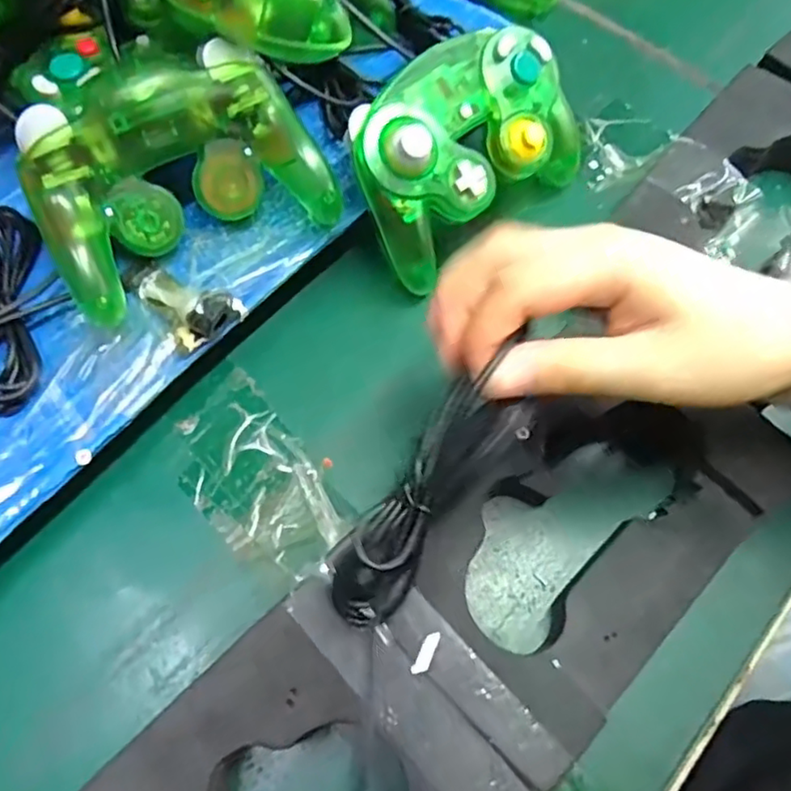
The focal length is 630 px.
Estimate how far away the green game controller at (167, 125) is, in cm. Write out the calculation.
Edge pixels: (39, 231), (296, 114)
Physical size ≈ 13.5 cm
Size in pixels = √((296 − 39)² + (231 − 114)²) = 282 px
Depth = focal length × physical size / size in pixels = 630 × 13.5 / 282 = 30.2 cm
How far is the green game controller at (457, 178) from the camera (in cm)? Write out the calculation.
Edge pixels: (370, 212), (558, 64)
Physical size ≈ 13.1 cm
Size in pixels = √((558 − 370)² + (212 − 64)²) = 239 px
Depth = focal length × physical size / size in pixels = 630 × 13.1 / 239 = 34.5 cm
